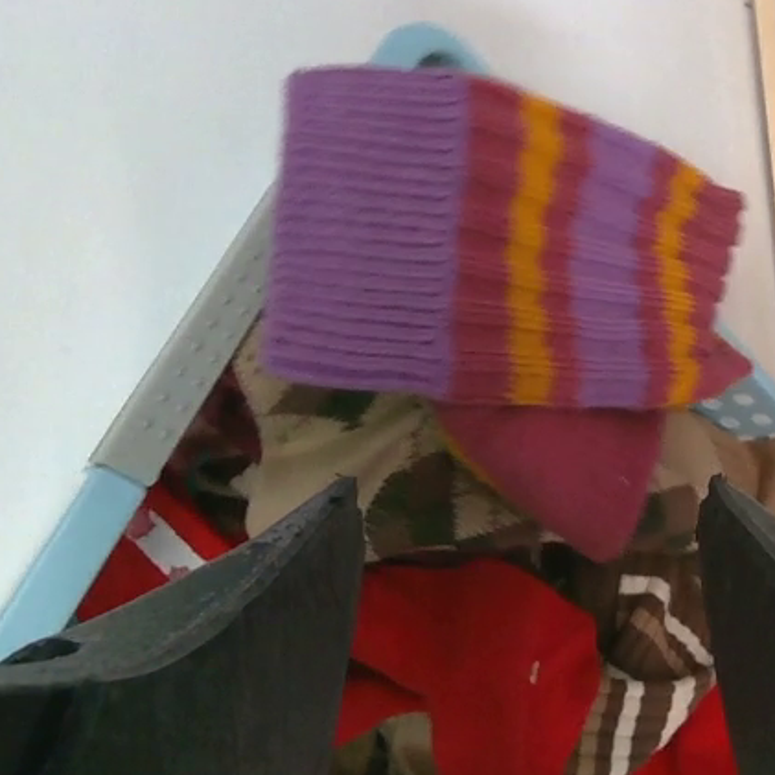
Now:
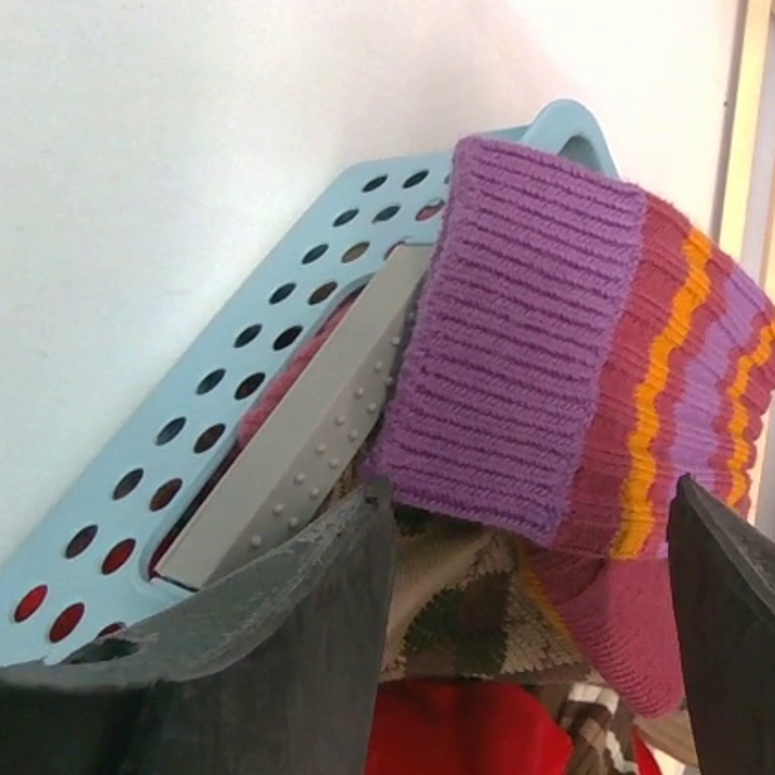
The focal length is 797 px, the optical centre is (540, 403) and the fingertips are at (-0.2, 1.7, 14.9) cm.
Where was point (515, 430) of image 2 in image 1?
[381, 298]
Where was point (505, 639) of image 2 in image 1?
[454, 509]
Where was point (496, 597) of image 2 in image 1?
[442, 474]
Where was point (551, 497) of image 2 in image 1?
[433, 351]
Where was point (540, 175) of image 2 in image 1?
[358, 80]
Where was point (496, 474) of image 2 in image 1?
[373, 339]
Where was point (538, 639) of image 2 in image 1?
[484, 504]
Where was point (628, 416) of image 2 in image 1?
[496, 272]
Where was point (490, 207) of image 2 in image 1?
[316, 116]
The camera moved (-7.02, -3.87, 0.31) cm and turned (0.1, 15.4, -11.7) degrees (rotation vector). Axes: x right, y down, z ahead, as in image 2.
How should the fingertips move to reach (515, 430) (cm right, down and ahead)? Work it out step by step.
Match in image 1: (381, 298)
Lens distortion: small
With the camera's turn undone = (381, 298) rotated by (-0.1, -15.4, 11.7) degrees = (169, 234)
Disparity in x = 169 - 515 = -346 px
Pixels from centre = 169 - 540 = -371 px
Depth = (focal length × move right - pixels from centre × move ahead) / disparity = (797 × (-7.02) - (-371) × 0.31) / (-346) = (-5594.94 - (-115.01)) / (-346) = -5479.93 / (-346) = 15.8 cm
Right of the camera = (x - centre x) × depth / focal length = (515 - 540) × 15.8 / 797 = -0.5 cm
Down from the camera = (y - centre y) × depth / focal length = (430 - 403) × 15.8 / 797 = 0.5 cm
Offset = (right, down, depth) - fingertips = (-0.5, 0.5, 15.8) - (-0.2, 1.7, 14.9) = (-0.3, -1.2, 0.9) cm
Between the fingers? maybe
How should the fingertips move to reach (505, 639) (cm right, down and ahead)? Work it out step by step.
Match in image 1: (454, 509)
Lens distortion: small
With the camera's turn undone = (454, 509) rotated by (-0.1, -15.4, 11.7) degrees = (204, 474)
Disparity in x = 204 - 505 = -301 px
Pixels from centre = 204 - 540 = -336 px
Depth = (focal length × move right - pixels from centre × move ahead) / disparity = (797 × (-7.02) - (-336) × 0.31) / (-301) = (-5594.94 - (-104.16)) / (-301) = -5490.78 / (-301) = 18.2 cm
Right of the camera = (x - centre x) × depth / focal length = (505 - 540) × 18.2 / 797 = -0.8 cm
Down from the camera = (y - centre y) × depth / focal length = (639 - 403) × 18.2 / 797 = 5.4 cm
Offset = (right, down, depth) - fingertips = (-0.8, 5.4, 18.2) - (-0.2, 1.7, 14.9) = (-0.6, 3.7, 3.3) cm
Between the fingers? no
